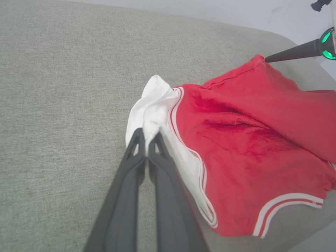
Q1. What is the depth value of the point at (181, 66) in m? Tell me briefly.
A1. I'd say 0.289 meters.

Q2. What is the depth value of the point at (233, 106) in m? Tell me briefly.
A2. I'd say 0.245 meters.

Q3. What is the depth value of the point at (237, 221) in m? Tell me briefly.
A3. I'd say 0.191 meters.

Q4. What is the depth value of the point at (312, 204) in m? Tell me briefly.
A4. I'd say 0.256 meters.

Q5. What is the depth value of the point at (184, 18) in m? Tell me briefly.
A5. I'd say 0.410 meters.

